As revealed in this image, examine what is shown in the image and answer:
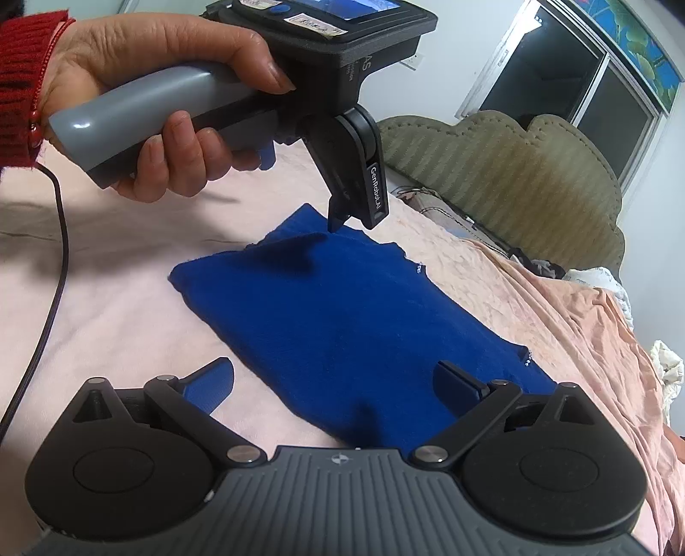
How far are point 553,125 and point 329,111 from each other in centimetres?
164.0

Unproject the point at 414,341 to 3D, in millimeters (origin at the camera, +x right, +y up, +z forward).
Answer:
(57, -41, 232)

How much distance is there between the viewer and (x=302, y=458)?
0.184 ft

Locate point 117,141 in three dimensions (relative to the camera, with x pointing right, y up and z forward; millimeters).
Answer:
(-95, 62, 102)

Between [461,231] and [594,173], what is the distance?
1057mm

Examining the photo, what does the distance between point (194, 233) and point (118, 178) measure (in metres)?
0.113

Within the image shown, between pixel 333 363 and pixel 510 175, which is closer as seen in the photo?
pixel 333 363

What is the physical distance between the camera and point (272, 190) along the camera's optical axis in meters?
0.376

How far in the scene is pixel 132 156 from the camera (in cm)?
11.5

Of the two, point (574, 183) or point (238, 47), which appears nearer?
point (238, 47)

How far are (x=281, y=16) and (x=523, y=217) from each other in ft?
5.373

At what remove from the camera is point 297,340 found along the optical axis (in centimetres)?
19.3

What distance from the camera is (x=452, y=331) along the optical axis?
0.279 metres

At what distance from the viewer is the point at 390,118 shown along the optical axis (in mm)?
1292

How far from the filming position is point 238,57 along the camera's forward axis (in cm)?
11.4

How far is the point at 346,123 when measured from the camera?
0.509ft

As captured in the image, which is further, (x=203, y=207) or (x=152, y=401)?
(x=203, y=207)
